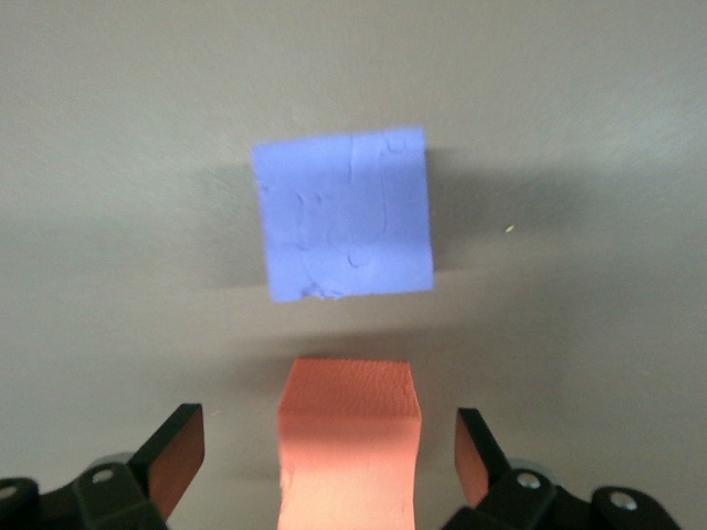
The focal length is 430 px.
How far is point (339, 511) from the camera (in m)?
0.18
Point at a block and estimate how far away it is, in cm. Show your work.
Location: (349, 420)
Edges: (278, 444), (418, 444)
Apparent size = 418 − 278 = 140 px
Physical size ≈ 5.6 cm
Distance from the camera = focal length × physical size / apparent size = 430 × 5.6 / 140 = 17.2 cm
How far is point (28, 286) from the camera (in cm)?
21.9
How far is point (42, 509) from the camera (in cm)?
9.9
